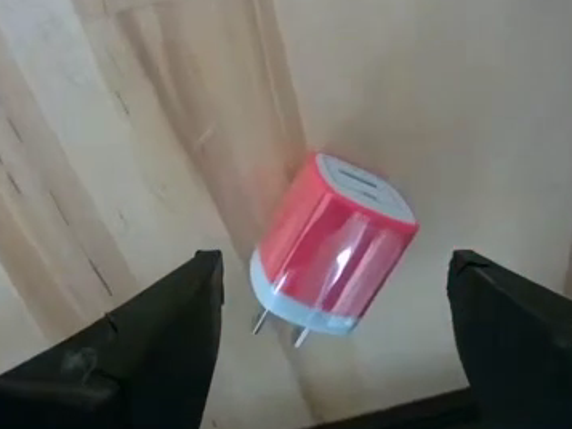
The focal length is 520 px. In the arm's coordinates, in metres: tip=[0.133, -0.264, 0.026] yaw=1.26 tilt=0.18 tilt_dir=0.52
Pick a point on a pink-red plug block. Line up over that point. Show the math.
Pink-red plug block: at (334, 242)
Where the gripper would land: (328, 238)
Offset right in the picture ≈ 0.001 m
Offset up in the picture ≈ -0.001 m
Picture right, in the arm's axes = (cos(yaw), sin(yaw)) = (cos(1.26), sin(1.26)) = (0.306, 0.952)
Picture up, in the arm's axes = (-sin(yaw), cos(yaw)) = (-0.952, 0.306)
Move = offset right × picture right + offset up × picture up = 0.001 × (0.306, 0.952) + (-0.001) × (-0.952, 0.306) = (0.001, 0.001) m
Target = tip + move = (0.133, -0.264) + (0.001, 0.001) = (0.134, -0.263) m
Length of the move = √(0.001² + 0.001²) = 0.001 m
Already lined up (within 0.02 m)? 0.001 < 0.02, so yes
